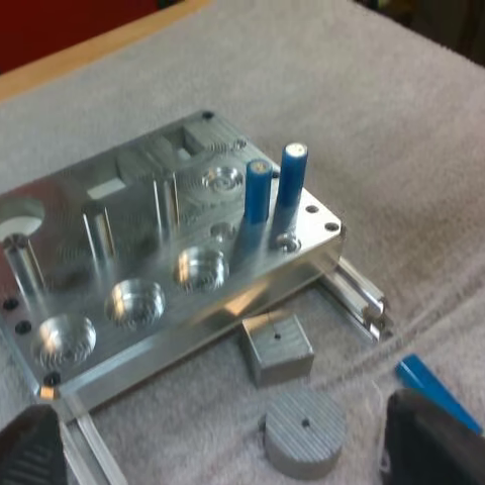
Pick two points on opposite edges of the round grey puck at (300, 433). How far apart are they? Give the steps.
Actual size ~ 4.8 cm
Opposite edges: (265, 433), (345, 433)
Size in pixels = 345 - 265 = 80 px
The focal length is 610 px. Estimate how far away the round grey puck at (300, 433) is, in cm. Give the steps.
Distance from the camera = focal length * actual size / size in pixels = 610 * 4.8 / 80 = 36.6 cm
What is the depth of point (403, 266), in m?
0.499
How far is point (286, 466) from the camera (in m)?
0.381
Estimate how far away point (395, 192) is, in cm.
55.4
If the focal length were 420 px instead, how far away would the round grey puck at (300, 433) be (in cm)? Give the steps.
Distance from the camera = focal length * actual size / size in pixels = 420 * 4.8 / 80 = 25.2 cm
